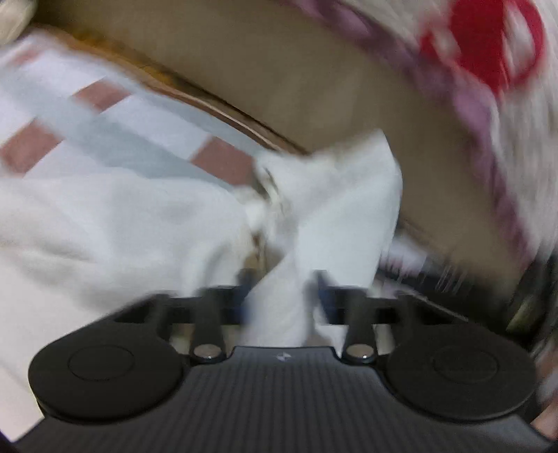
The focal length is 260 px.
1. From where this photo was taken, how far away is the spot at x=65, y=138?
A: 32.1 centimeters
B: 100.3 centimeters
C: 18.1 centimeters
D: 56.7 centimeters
C
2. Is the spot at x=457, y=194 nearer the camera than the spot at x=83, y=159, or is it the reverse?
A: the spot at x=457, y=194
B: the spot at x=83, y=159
B
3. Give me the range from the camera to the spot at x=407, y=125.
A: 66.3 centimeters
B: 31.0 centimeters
B
